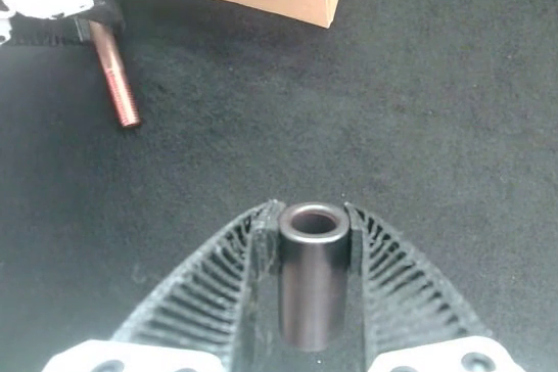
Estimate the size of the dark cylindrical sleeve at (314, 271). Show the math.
True size ≈ 4.2 cm
Endpoints: (314, 202), (316, 350)
Size in pixels = sqrt((316 - 314)^2 + (350 - 202)^2) = 148 px
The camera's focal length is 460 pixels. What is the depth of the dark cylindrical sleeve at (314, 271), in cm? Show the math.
Depth = focal length * true size / size in pixels = 460 * 4.2 / 148 = 13.1 cm
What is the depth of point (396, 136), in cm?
24.0
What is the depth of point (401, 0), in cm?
25.2
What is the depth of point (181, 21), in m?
0.250
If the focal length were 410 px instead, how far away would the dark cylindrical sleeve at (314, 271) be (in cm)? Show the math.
Depth = focal length * true size / size in pixels = 410 * 4.2 / 148 = 11.6 cm
